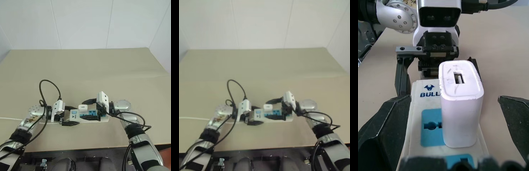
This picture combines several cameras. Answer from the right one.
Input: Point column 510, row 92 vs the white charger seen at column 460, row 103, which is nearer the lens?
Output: the white charger seen at column 460, row 103
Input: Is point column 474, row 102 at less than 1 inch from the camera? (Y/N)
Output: N
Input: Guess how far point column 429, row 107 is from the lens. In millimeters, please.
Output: Somewhere near 136 millimeters.
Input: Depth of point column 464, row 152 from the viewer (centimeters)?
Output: Roughly 9.5 centimeters.
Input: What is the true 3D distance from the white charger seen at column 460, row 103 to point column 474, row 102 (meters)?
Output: Looks like 0.008 meters.
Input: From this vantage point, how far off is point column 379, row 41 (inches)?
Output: Roughly 13.4 inches from the viewpoint.
